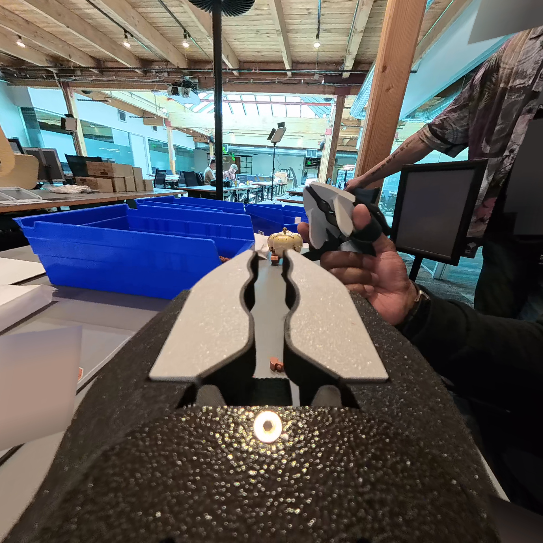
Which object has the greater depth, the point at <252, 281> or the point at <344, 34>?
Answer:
The point at <344, 34>.
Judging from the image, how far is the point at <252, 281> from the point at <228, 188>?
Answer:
Approximately 5.0 metres.
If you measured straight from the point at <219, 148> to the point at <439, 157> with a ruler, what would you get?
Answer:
Approximately 3.4 metres.
